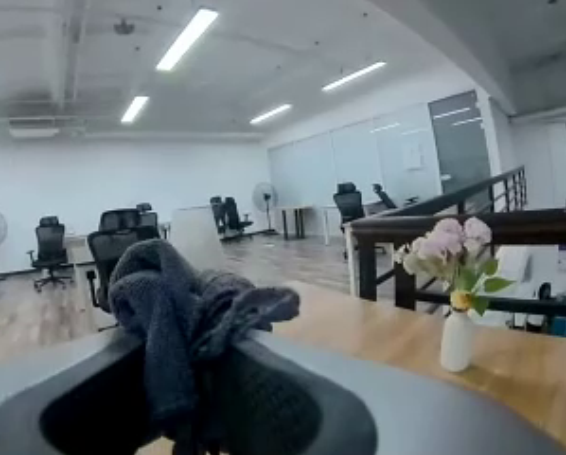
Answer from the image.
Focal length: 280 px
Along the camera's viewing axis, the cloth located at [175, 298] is 0.1 metres out.
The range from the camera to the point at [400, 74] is 4.8 metres.
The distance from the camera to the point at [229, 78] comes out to 4.8 metres.
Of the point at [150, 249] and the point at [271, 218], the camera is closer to the point at [150, 249].
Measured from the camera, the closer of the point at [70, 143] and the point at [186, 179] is the point at [70, 143].
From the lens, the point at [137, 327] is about 0.1 metres away.
